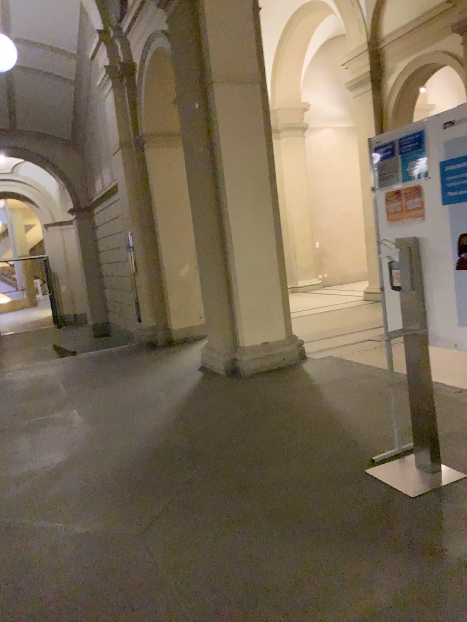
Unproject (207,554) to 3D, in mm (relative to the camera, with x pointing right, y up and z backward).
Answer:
(-120, -1166, -2408)

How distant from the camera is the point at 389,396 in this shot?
10.7ft

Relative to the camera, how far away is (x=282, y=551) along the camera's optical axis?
2.36 m

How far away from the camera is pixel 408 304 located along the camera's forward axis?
9.43 feet

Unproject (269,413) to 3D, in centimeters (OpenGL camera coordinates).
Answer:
(31, -90, -427)

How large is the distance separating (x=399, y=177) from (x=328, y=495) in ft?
5.87

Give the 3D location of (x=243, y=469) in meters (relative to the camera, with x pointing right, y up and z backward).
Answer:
(0.07, -1.05, -3.28)

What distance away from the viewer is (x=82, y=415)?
4797 mm

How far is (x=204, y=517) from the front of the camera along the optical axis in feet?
8.97

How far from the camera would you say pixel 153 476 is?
10.9 ft

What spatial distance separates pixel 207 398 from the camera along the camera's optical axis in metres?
4.86

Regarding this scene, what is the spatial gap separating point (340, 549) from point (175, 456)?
1.55m

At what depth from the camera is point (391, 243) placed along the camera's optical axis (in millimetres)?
2920

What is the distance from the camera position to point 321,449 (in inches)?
136

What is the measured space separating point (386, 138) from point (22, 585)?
2.90 m

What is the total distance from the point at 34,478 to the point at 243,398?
192cm

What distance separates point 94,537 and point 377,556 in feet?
4.61

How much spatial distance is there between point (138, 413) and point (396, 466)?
2.45 m
